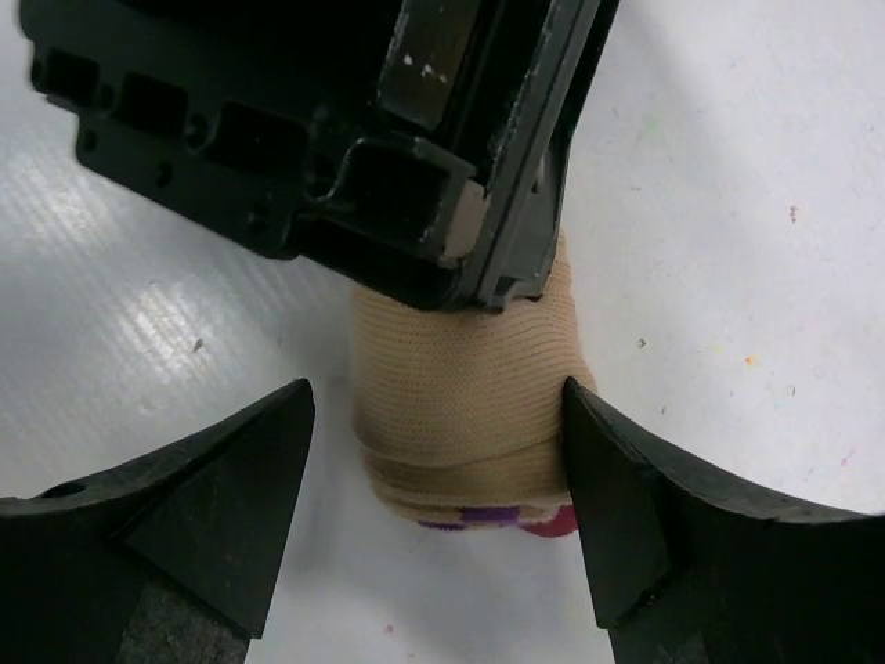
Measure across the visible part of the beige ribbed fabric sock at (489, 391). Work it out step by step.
Real size ~ 6.5 cm
Endpoints: (353, 419), (588, 371)
Apparent size = sqrt((588 - 353)**2 + (419 - 371)**2) = 240 px
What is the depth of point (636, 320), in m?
0.18
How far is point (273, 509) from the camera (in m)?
0.12
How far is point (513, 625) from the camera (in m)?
0.18
